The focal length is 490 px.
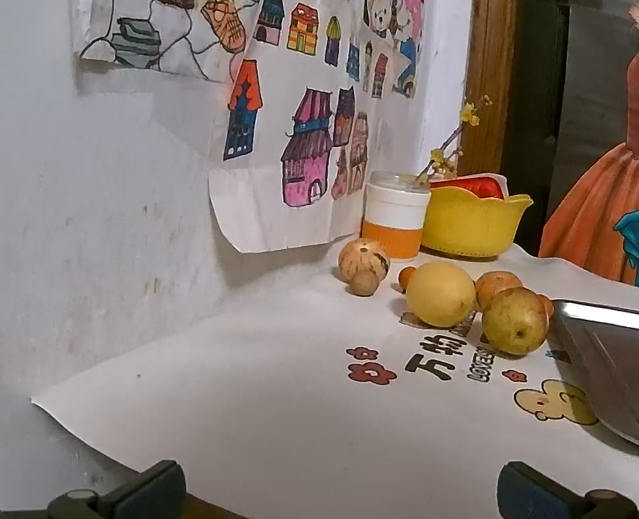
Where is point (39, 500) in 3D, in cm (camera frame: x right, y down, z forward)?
(-15.9, 12.5, 21.6)

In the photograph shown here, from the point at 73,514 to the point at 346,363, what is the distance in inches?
9.32

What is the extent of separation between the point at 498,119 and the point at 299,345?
0.635 metres

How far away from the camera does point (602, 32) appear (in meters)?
0.847

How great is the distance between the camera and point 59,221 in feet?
0.757

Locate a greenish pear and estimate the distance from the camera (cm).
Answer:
(514,321), 33.0 cm

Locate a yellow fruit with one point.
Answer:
(440, 293)

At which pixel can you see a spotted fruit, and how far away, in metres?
(363,258), 0.472 metres

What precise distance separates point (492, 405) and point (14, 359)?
26.7cm

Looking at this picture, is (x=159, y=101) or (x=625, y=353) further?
(x=625, y=353)

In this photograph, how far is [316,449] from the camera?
0.212 metres

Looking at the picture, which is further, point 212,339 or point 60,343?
point 212,339

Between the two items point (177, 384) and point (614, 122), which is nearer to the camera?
point (177, 384)

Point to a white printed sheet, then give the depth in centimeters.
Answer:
[310, 417], 23.8 centimeters

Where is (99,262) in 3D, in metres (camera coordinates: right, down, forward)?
(-0.125, -0.002, 0.261)

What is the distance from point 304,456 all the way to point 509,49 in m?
0.792

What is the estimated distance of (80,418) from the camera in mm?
206

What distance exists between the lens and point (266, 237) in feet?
1.301

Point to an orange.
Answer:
(498,287)

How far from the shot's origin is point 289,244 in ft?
1.426

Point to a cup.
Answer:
(394, 212)

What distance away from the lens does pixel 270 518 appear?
16.3cm

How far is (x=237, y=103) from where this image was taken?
0.351 meters
